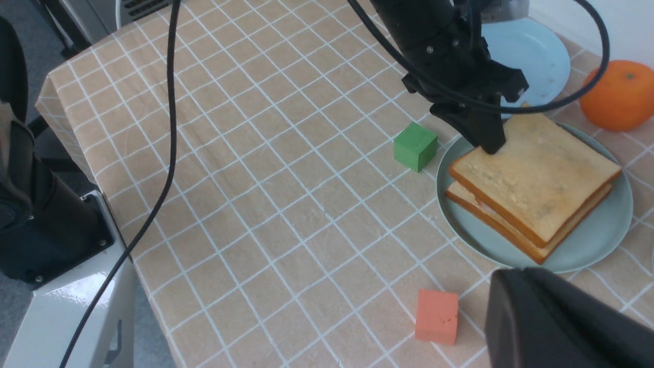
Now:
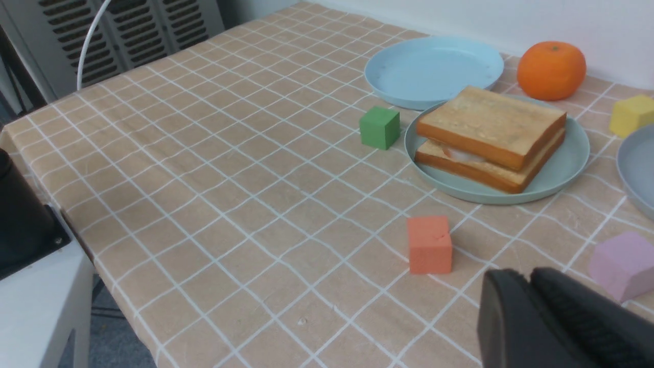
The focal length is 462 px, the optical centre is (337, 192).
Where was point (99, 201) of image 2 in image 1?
[138, 193]
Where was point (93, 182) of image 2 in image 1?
[131, 167]
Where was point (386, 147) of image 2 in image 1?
[418, 170]
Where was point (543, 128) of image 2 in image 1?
[585, 195]
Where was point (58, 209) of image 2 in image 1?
[101, 196]
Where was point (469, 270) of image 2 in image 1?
[471, 347]
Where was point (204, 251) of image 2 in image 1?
[229, 273]
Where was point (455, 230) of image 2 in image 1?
[468, 294]
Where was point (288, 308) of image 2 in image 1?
[298, 354]
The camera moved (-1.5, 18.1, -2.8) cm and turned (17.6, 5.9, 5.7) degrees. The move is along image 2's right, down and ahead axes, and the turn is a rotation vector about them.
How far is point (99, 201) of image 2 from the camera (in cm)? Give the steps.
Match in image 1: (138, 193)
Lens distortion: small
Corrected for the turn = (138, 193) rotated by (-17.6, -5.9, -5.7) degrees = (73, 369)
Shift in y = 369 - 201 = 168 px
Pixels from centre = 369 - 192 = 177 px
Depth = (focal length * move down - pixels from centre * move ahead) / shift = (462 * 18.1 - 177 * (-2.8)) / 168 = (8362.2 - (-495.6)) / 168 = 8857.8 / 168 = 52.7 cm
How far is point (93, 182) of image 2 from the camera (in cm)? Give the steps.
Match in image 1: (131, 167)
Lens distortion: small
Corrected for the turn = (131, 167) rotated by (-17.6, -5.9, -5.7) degrees = (67, 340)
Shift in y = 340 - 182 = 158 px
Pixels from centre = 340 - 192 = 148 px
Depth = (focal length * move down - pixels from centre * move ahead) / shift = (462 * 18.1 - 148 * (-2.8)) / 158 = (8362.2 - (-414.4)) / 158 = 8776.6 / 158 = 55.5 cm
